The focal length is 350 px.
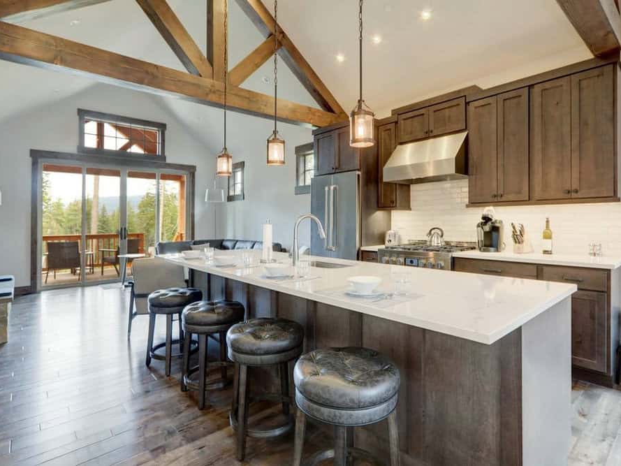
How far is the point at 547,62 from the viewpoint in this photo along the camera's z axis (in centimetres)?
353

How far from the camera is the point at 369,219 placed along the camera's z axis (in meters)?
4.61

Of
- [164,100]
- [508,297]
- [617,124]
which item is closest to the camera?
[508,297]

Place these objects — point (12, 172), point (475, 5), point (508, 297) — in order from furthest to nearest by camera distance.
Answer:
point (12, 172) → point (475, 5) → point (508, 297)

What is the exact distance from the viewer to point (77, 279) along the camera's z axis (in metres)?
6.86

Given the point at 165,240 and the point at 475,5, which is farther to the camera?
the point at 165,240

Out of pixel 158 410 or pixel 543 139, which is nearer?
pixel 158 410

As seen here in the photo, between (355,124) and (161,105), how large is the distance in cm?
699

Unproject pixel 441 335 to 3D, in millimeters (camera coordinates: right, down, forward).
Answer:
(566, 442, 1531)

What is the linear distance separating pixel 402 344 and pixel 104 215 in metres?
7.17

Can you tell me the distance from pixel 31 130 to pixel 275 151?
578cm

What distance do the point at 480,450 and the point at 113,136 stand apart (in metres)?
8.03

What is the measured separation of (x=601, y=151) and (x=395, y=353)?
105 inches

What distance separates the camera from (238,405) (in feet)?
6.61

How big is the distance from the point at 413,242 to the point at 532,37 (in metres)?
2.47

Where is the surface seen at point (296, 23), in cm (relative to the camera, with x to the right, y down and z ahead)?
(-18, -278, 470)

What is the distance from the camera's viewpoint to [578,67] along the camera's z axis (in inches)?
119

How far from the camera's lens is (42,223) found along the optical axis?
6482 millimetres

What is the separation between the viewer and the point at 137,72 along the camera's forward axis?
140 inches

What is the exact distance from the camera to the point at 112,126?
728cm

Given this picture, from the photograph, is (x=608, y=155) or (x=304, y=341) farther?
(x=608, y=155)

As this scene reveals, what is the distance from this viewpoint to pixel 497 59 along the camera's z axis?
377 cm

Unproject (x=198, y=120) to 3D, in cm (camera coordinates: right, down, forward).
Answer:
(-245, -245, 775)
